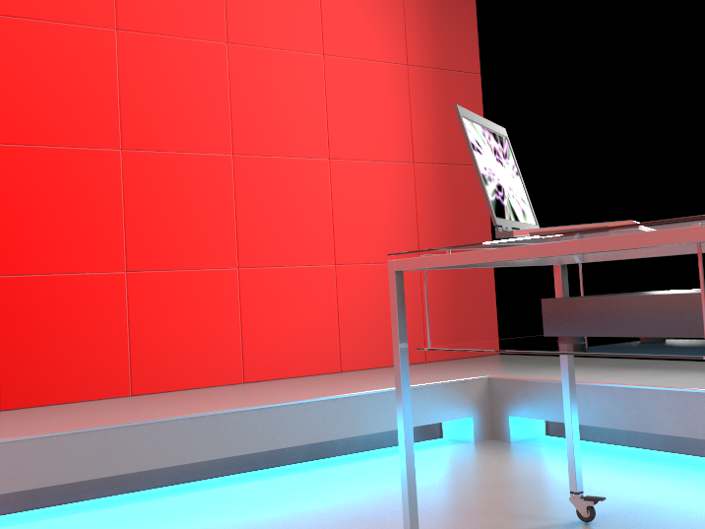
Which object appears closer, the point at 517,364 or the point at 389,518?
the point at 389,518

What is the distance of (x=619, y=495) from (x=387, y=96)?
244 centimetres

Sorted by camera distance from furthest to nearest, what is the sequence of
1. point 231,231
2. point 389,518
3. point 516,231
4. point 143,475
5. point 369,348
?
1. point 369,348
2. point 231,231
3. point 143,475
4. point 389,518
5. point 516,231

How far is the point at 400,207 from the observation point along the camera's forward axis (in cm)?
432

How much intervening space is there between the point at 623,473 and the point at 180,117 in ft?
7.36

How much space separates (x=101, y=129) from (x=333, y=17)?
1.30 meters

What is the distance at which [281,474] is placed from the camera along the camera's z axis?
3.05 metres

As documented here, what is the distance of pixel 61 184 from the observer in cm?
341

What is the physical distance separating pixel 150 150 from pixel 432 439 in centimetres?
167

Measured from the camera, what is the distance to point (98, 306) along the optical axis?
3.46 meters

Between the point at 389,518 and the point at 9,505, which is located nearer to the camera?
the point at 389,518

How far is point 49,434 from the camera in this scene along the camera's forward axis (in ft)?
8.40

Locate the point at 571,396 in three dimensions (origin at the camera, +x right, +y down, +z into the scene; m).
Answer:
(0.56, 0.33, 2.23)

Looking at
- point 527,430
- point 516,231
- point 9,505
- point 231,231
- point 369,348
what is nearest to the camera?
point 516,231

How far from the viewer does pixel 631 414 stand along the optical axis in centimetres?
293

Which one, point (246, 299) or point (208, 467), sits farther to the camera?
point (246, 299)

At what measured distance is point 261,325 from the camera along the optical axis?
3.85m

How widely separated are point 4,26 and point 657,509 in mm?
2832

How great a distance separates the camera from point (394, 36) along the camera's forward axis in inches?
172

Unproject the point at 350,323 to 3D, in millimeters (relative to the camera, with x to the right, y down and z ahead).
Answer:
(-12, 277, 4112)

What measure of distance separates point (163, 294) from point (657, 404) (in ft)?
6.42

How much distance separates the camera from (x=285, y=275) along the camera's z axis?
3.93m

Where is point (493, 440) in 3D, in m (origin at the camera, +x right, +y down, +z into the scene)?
(0.56, 0.69, 3.47)
